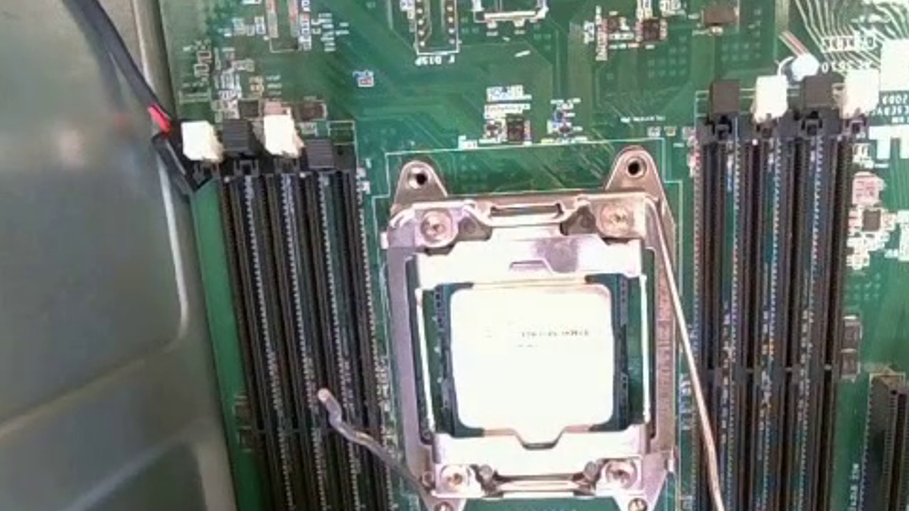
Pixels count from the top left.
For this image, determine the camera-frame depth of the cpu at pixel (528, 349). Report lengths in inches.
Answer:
7.8 in.
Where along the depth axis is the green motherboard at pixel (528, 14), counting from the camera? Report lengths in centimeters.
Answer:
18.1 cm.
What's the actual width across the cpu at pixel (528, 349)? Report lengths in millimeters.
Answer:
44 mm.
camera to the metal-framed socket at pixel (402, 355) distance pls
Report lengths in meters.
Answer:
0.206 m.
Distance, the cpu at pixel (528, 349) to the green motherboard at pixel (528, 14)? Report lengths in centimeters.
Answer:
8.4 cm.
